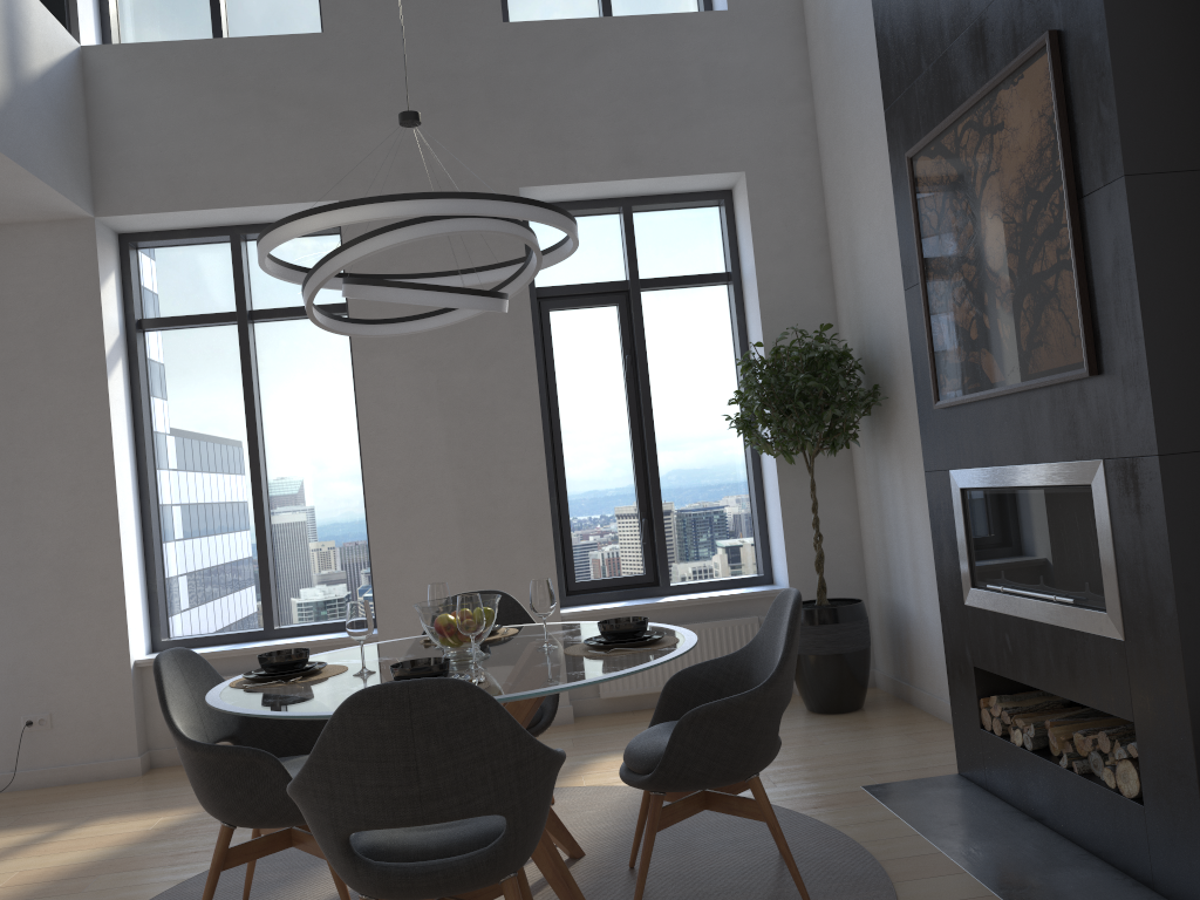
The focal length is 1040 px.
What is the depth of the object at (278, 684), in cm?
325.2
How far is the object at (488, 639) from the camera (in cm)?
380.6
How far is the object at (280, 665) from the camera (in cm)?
326.2
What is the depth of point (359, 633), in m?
3.119
